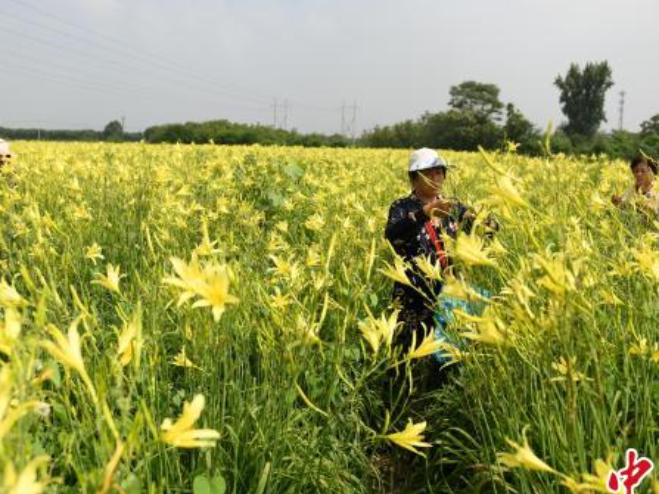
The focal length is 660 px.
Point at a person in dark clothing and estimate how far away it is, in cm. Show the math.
Location: (423, 241)
Opposite edges: (409, 348), (434, 151)
Size in pixels = sqrt((434 - 409)^2 + (348 - 151)^2) = 199 px
Physical size: about 86.7 cm
Depth = focal length * physical size / size in pixels = 660 * 86.7 / 199 = 287.5 cm
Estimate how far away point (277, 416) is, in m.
1.796
